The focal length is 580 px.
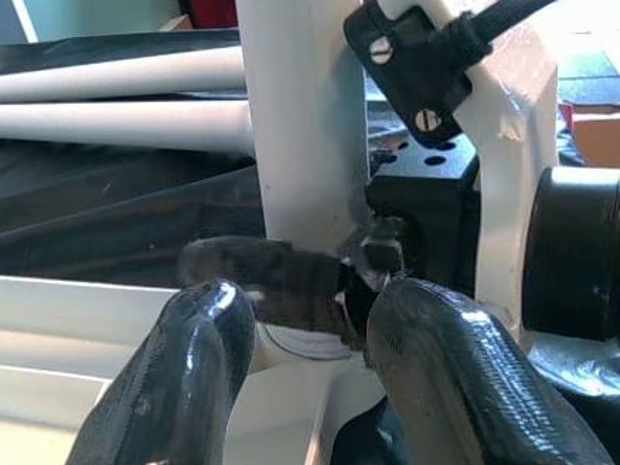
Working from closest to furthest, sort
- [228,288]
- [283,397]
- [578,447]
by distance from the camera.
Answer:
1. [578,447]
2. [228,288]
3. [283,397]

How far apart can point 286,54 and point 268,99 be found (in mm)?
14

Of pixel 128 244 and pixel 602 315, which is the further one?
pixel 128 244

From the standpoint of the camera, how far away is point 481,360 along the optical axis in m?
0.07

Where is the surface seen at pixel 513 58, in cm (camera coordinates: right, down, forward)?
(4.6, -3.9, 13.6)

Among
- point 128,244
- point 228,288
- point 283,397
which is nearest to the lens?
point 228,288

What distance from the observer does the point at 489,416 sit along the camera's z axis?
0.06 metres

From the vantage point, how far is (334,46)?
149 millimetres

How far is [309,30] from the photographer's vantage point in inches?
5.70

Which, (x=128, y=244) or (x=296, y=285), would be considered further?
(x=128, y=244)

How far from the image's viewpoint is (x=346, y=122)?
16.2 cm

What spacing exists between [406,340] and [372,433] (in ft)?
0.41

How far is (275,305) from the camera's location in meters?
0.16

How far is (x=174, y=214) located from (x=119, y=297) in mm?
99

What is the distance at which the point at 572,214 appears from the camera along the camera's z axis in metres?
0.14

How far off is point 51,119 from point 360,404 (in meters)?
0.34

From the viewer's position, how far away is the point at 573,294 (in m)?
0.14

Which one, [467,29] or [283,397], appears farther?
[283,397]

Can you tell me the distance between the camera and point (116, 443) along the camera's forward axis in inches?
2.37

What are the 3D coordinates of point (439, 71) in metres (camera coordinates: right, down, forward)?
(0.029, -0.036, 0.132)

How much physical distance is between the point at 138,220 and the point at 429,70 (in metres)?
0.23

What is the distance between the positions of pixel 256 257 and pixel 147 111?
10.71 inches

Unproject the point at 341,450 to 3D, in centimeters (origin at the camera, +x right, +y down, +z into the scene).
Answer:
(1.0, 7.3, 19.3)
